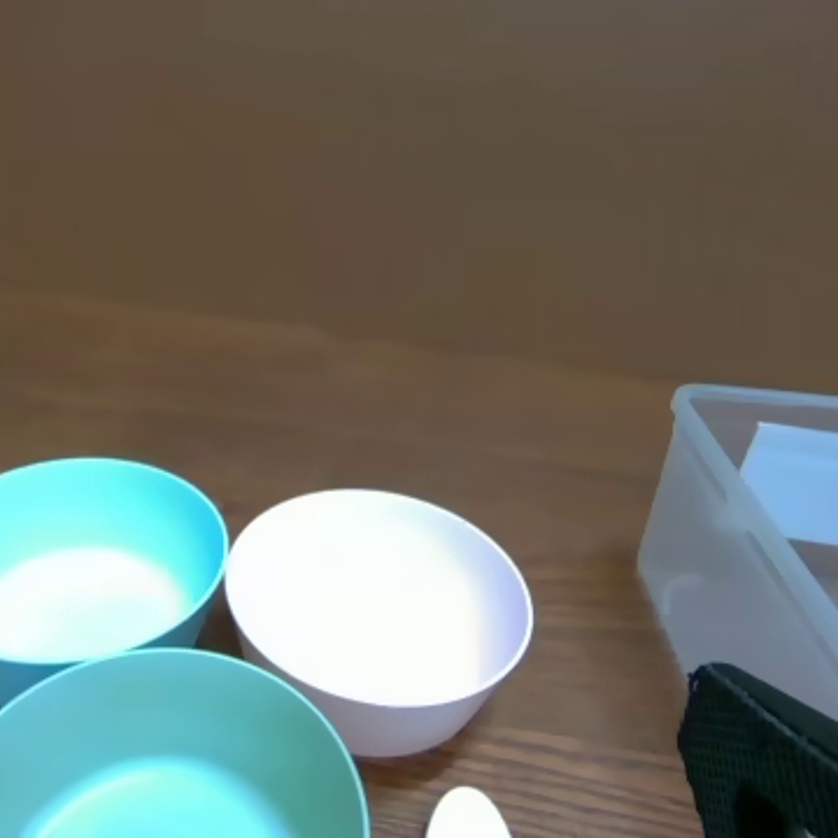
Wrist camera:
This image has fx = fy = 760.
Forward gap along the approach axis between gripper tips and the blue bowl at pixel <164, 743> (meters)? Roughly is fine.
About 0.11 m, forward only.
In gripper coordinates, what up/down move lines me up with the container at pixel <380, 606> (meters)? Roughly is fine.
Move 0.15 m down.
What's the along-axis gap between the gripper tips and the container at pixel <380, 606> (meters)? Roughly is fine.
The container at pixel <380, 606>: 0.20 m.
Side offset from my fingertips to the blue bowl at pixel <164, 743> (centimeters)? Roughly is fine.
Estimate: 5 cm to the left.
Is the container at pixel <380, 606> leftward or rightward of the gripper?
For the container at pixel <380, 606>, it's right.
